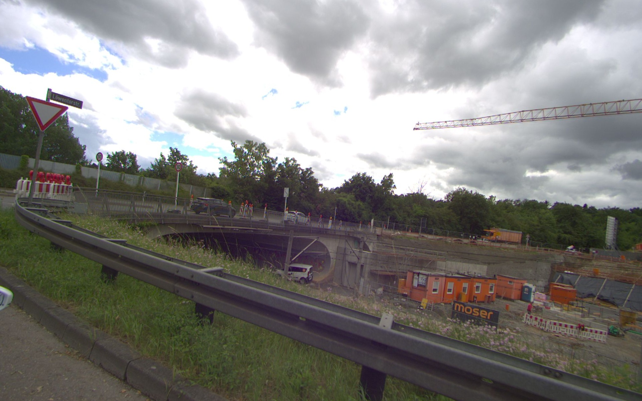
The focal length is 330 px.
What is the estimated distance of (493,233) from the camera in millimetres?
71089

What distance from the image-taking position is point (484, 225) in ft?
243

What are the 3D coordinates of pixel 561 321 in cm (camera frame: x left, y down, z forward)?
(-2550, 1154, 3511)

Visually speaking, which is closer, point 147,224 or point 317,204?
point 147,224

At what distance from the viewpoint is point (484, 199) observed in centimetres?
7393

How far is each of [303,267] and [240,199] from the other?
16075mm

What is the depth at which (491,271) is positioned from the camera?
51813mm

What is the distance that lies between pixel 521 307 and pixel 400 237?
659 inches

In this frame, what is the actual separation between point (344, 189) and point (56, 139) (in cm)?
4745

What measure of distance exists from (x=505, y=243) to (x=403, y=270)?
43710 millimetres

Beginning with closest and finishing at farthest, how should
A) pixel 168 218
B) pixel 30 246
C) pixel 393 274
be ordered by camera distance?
1. pixel 30 246
2. pixel 168 218
3. pixel 393 274

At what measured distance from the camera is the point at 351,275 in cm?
3848

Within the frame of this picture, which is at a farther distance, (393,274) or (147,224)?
(393,274)

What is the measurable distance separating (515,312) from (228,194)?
1473 inches

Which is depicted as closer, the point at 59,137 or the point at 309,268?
the point at 309,268

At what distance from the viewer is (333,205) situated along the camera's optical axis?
6031 cm

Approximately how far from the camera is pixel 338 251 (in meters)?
38.7

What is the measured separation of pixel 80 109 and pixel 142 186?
29910 millimetres

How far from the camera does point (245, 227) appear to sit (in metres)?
25.8

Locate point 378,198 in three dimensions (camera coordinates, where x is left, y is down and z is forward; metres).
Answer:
(-11.12, -2.11, 65.68)

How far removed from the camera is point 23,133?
42.3 meters

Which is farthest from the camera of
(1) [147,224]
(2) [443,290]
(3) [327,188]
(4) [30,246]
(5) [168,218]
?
(3) [327,188]

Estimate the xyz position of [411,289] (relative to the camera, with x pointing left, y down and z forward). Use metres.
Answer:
(-8.95, 7.74, 33.13)
